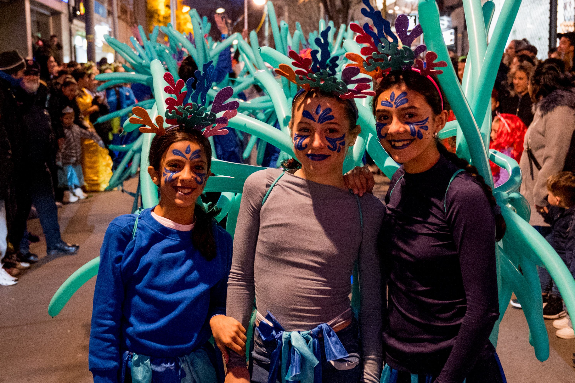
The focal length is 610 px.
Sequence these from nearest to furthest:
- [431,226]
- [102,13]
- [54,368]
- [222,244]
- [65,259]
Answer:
[431,226] → [222,244] → [54,368] → [65,259] → [102,13]

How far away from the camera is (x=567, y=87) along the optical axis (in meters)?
4.30

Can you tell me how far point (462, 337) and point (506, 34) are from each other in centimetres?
84

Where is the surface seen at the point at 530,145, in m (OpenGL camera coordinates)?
(1.77, 0.33, -4.42)

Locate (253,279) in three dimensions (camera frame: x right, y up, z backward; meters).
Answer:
(-0.10, -0.26, -1.78)

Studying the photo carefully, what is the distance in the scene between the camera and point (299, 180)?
5.64ft

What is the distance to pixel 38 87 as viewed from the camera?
631 cm

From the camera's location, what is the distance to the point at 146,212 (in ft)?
6.13

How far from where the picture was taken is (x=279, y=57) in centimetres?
231

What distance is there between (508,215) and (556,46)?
266 inches

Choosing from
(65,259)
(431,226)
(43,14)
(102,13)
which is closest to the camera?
(431,226)

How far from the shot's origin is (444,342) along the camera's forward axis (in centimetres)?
155

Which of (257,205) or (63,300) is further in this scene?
(63,300)

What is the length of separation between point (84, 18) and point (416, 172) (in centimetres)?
1846

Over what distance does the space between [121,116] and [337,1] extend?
3096 centimetres

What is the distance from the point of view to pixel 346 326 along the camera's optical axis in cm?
170

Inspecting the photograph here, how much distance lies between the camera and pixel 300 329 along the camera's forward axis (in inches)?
65.8

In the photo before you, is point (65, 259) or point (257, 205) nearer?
point (257, 205)

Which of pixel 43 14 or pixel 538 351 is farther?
pixel 43 14

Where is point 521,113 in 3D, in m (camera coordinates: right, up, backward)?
(2.11, 0.70, -5.48)

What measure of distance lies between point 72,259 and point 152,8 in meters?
41.1

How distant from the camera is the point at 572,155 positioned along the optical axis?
14.0 ft

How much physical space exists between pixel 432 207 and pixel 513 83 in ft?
16.5
